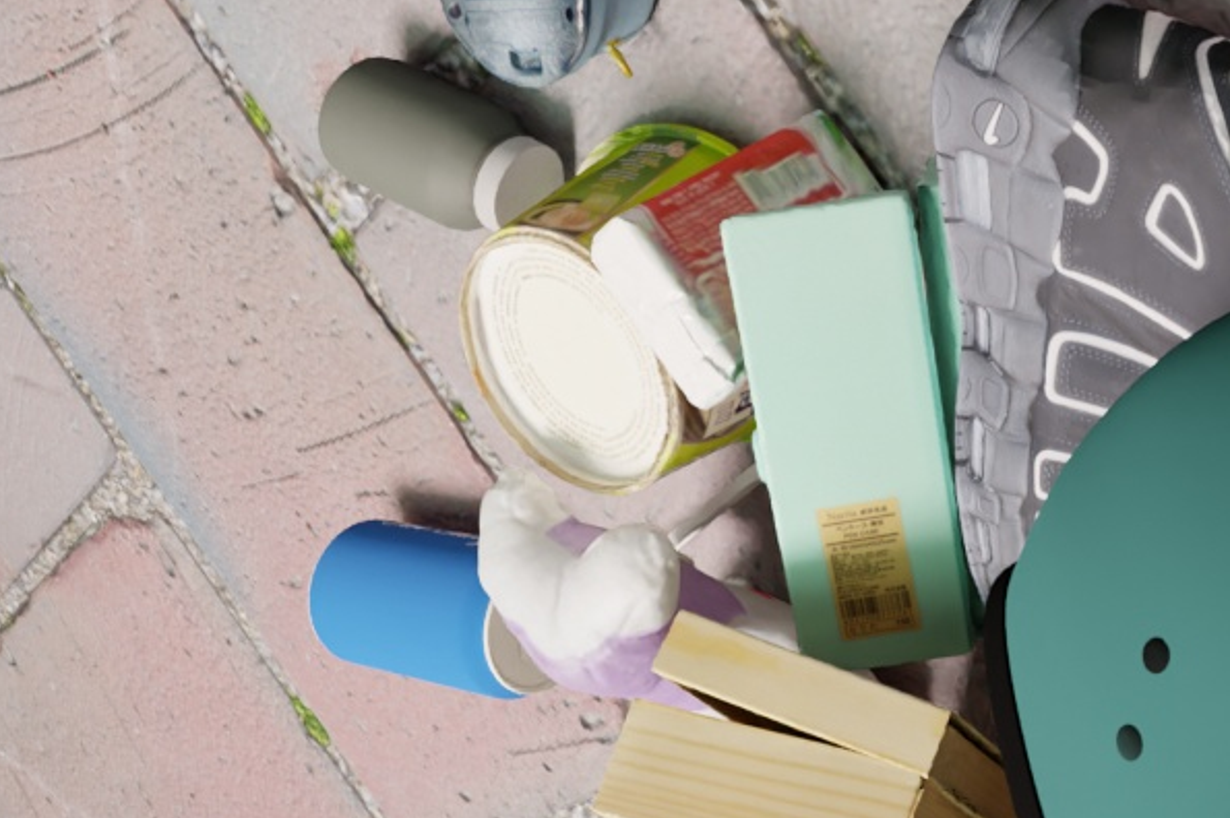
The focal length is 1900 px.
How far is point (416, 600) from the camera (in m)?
0.947
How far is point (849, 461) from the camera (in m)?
0.666
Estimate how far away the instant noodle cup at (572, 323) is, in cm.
78.5
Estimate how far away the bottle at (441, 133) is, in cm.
84.6
